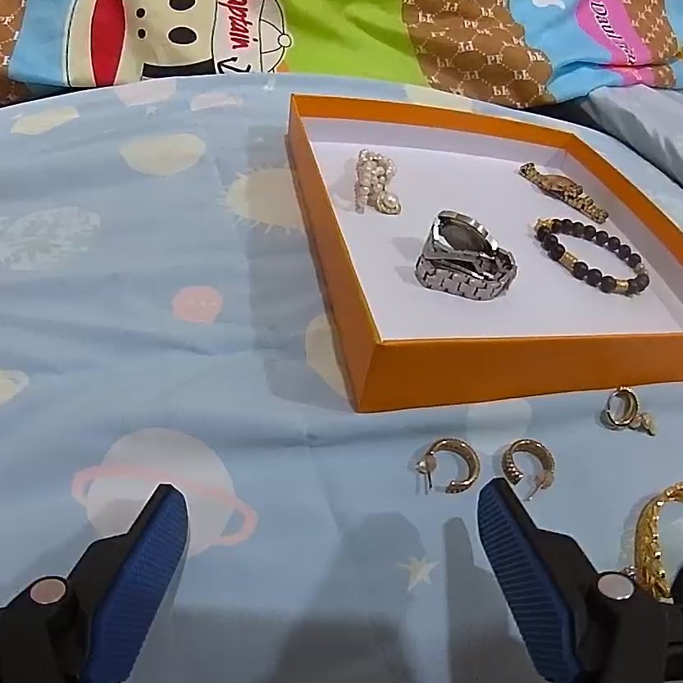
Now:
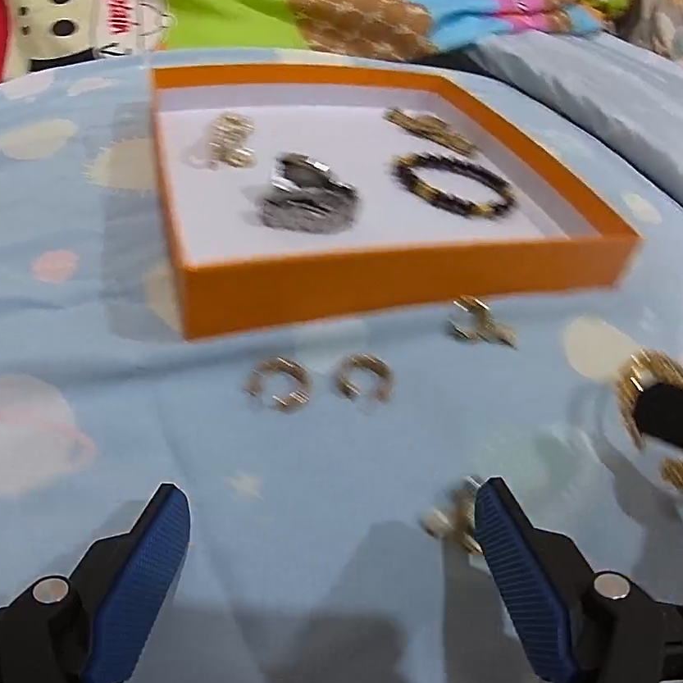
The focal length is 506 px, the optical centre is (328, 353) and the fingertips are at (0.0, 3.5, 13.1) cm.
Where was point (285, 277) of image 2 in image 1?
[462, 354]
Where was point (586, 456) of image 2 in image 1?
out of view
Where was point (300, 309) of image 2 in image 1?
[471, 387]
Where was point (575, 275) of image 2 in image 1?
out of view
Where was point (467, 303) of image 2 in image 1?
[622, 393]
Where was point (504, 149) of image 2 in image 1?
[634, 218]
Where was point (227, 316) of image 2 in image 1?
[401, 389]
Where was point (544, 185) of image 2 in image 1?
[672, 262]
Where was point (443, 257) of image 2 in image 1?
[603, 345]
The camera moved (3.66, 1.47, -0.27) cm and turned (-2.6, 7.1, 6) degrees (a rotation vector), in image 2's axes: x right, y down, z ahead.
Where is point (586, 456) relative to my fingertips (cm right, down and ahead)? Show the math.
Match in image 1: out of view, so can't triangulate
Estimated depth ≈ 15.6 cm
Right of the camera ≈ 8.9 cm
Down from the camera ≈ 3.6 cm
Offset = (right, down, depth) − fingertips = (8.9, 3.6, 15.6) − (0.0, 3.5, 13.1) = (8.9, 0.1, 2.5) cm
Between the fingers? no
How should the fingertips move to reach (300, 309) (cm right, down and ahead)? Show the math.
Match in image 1: (471, 387)
Lens distortion: small
Without the rotation = (471, 387) rotated by (2.6, -7.1, -6) degrees = (407, 352)
Parallax in x = 407 − 300 = 107 px
Pixels from centre = 407 − 328 = 79 px
Depth = (focal length × move right − pixels from centre × move ahead) / parallax = (506 × 3.66 − 79 × (-0.27)) / 107 = (1851.96 − (-21.33)) / 107 = 1873.29 / 107 = 17.5 cm
Right of the camera = (x − centre x) × depth / focal length = (300 − 328) × 17.5 / 506 = -1.0 cm
Down from the camera = (y − centre y) × depth / focal length = (309 − 353) × 17.5 / 506 = -1.5 cm
Offset = (right, down, depth) − fingertips = (-1.0, -1.5, 17.5) − (0.0, 3.5, 13.1) = (-1.0, -5.0, 4.4) cm
Between the fingers? no
